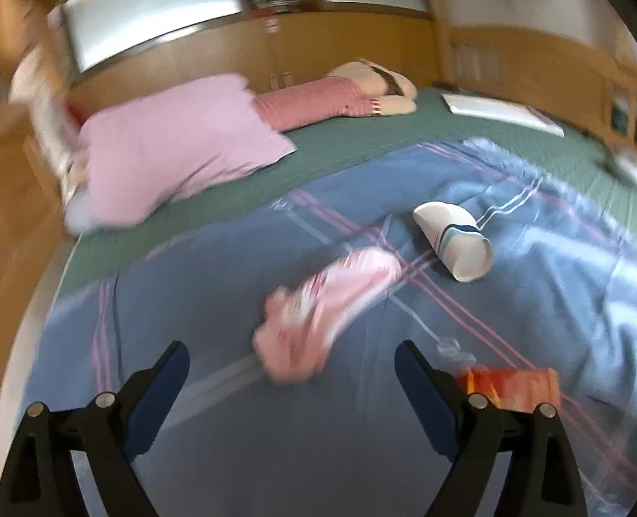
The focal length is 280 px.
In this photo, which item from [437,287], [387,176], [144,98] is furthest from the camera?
[144,98]

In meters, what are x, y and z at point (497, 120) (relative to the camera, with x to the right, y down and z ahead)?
(0.655, -0.497, 0.757)

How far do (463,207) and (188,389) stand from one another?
403mm

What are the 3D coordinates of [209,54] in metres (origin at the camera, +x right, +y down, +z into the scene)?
(-0.414, -0.834, 0.835)

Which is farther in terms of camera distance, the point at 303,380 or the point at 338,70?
the point at 338,70

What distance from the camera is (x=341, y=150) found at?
1.993ft

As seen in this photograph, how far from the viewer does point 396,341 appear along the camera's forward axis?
8.92 inches

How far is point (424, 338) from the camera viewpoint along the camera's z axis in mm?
224

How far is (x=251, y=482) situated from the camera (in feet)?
0.473

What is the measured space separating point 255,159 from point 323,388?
504 millimetres

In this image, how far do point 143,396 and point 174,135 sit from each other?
64.0cm

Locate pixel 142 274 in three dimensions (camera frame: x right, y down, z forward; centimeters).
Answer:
(-25.7, 2.2, 35.0)

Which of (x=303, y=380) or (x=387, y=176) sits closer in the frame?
(x=303, y=380)

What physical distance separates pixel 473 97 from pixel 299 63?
882mm

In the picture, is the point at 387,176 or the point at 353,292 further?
the point at 387,176

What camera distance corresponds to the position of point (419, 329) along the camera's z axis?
0.231 m

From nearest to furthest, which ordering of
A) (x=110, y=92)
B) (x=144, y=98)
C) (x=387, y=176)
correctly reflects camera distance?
(x=387, y=176), (x=144, y=98), (x=110, y=92)

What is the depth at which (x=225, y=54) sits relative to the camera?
2.834 ft

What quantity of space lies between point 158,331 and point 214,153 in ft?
1.365

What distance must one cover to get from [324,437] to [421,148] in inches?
22.77

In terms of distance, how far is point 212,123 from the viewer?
578 millimetres

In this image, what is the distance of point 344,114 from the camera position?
0.852 meters

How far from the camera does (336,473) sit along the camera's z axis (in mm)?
147
